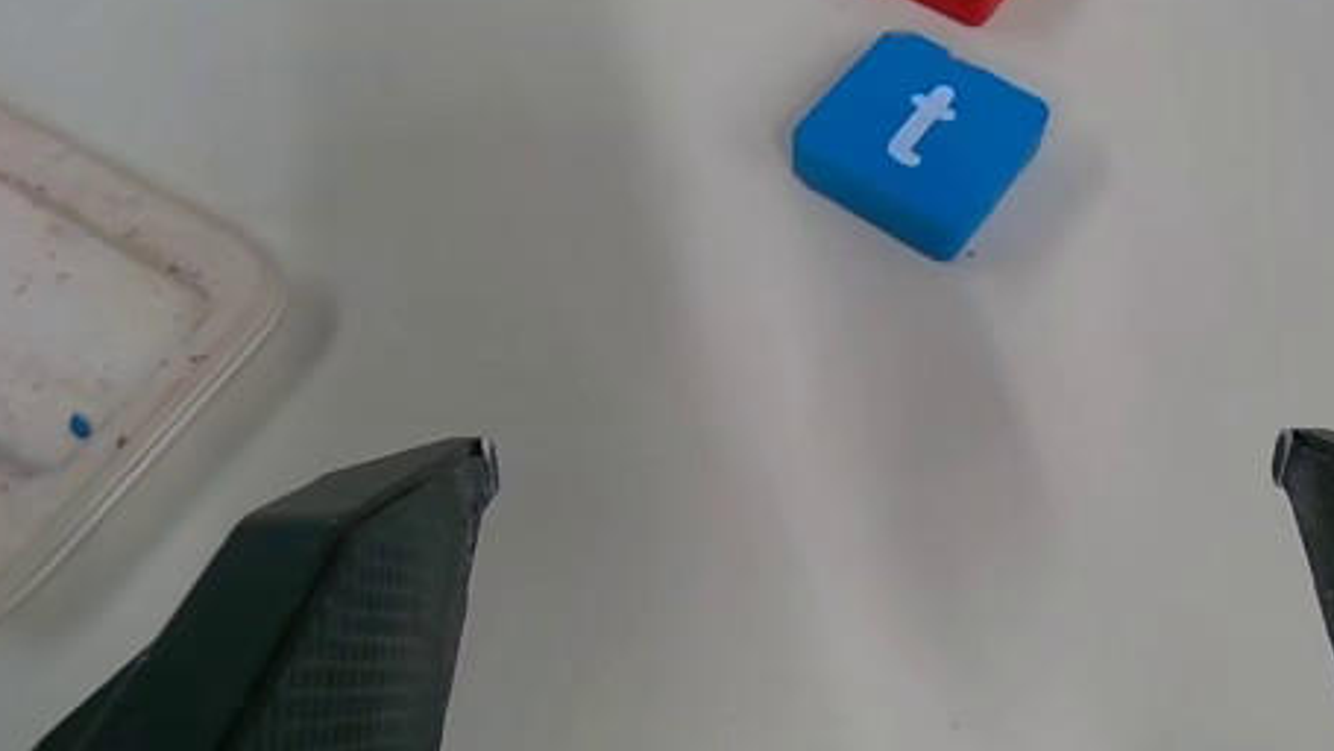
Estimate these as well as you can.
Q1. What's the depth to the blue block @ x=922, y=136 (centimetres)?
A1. 18.7 centimetres.

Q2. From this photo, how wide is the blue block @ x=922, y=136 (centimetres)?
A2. 3.4 centimetres.

